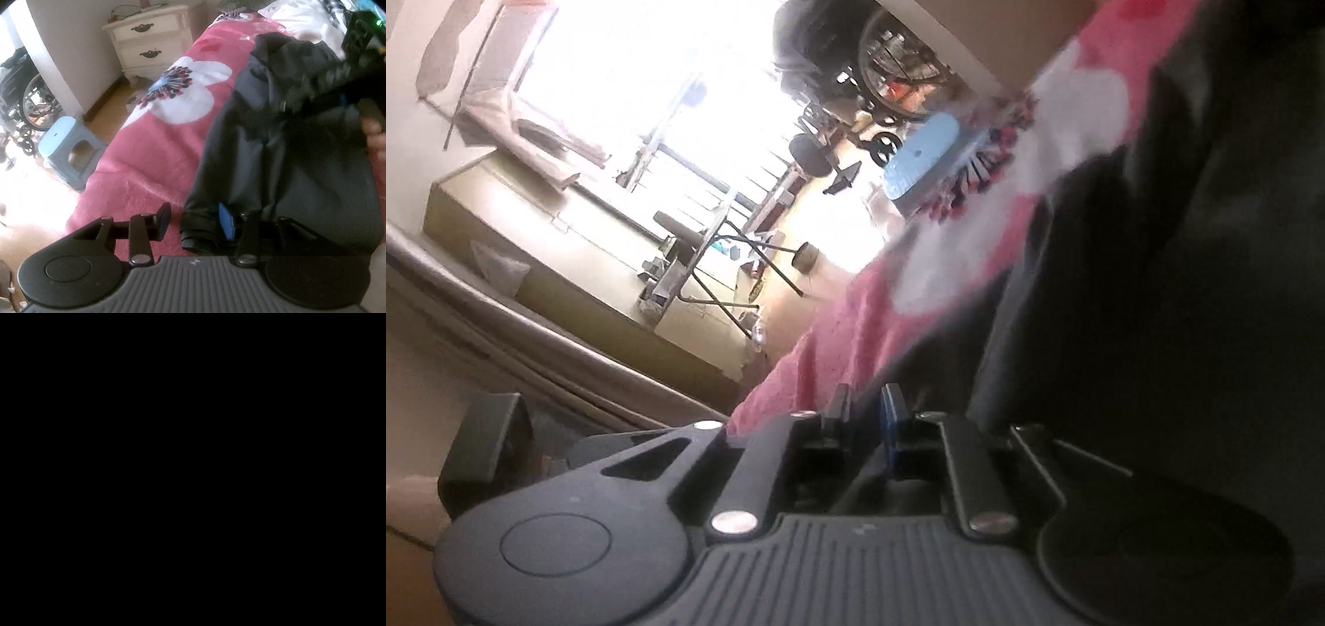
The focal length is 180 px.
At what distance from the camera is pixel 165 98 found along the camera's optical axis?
26.4 cm

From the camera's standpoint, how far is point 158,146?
0.686 feet

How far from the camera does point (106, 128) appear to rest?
1.038 m

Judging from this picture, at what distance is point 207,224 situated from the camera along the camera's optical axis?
0.474ft

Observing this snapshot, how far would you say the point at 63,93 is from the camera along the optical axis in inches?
35.99

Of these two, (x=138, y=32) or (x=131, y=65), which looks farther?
(x=131, y=65)

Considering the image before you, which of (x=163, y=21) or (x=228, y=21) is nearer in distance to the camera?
(x=228, y=21)

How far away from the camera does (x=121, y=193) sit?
184 millimetres

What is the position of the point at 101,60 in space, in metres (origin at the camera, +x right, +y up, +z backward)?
(-0.659, 0.738, -1.000)

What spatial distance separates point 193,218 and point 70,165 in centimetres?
79.7

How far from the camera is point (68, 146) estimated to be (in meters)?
0.670

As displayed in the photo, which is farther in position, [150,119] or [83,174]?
[83,174]

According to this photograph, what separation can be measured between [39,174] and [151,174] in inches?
48.65

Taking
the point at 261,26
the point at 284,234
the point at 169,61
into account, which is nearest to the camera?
the point at 284,234

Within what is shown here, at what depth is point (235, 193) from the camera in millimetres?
158

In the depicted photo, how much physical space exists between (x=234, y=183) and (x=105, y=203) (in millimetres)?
139

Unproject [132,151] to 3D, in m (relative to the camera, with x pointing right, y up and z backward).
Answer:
(-0.076, 0.015, -0.212)

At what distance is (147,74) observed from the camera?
42.98 inches

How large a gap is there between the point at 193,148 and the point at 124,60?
3.817ft

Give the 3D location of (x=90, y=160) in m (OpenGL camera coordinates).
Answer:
(-0.527, 0.016, -0.805)

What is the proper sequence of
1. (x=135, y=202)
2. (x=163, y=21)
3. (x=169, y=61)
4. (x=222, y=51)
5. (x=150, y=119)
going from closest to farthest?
(x=135, y=202), (x=150, y=119), (x=222, y=51), (x=163, y=21), (x=169, y=61)

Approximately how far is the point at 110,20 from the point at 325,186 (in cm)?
131.3

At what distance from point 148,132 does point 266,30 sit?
21.32 inches
